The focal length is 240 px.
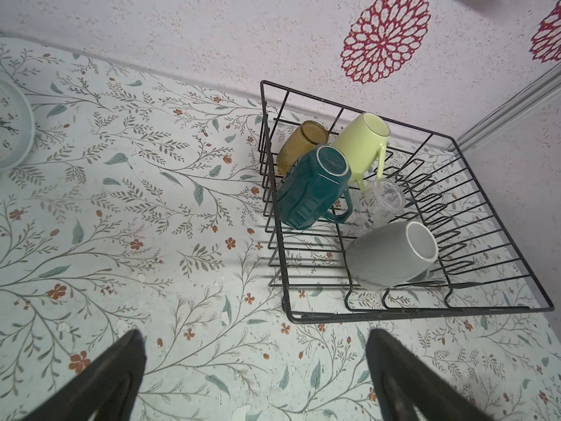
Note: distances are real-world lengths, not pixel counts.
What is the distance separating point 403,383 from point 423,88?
2.291 feet

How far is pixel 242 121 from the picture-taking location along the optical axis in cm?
46.3

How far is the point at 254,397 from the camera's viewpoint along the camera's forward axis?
0.271 m

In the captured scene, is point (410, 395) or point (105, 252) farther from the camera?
point (105, 252)

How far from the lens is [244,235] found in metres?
0.356

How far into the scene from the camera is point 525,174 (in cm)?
68.1

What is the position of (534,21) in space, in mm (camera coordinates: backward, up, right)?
(-507, 350, 502)

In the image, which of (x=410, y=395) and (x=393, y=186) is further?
(x=393, y=186)

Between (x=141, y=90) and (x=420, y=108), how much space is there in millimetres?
670

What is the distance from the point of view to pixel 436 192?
60.2cm

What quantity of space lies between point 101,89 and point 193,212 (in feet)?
0.846

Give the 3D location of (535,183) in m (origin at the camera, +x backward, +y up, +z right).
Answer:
(-0.661, 0.065, 0.656)

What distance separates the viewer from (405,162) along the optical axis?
610 millimetres

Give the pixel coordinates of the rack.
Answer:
(416,315)

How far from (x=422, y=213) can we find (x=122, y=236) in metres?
0.554

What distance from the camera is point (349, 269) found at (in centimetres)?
37.1

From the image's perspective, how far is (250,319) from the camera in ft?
1.006

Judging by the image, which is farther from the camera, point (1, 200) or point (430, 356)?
point (430, 356)
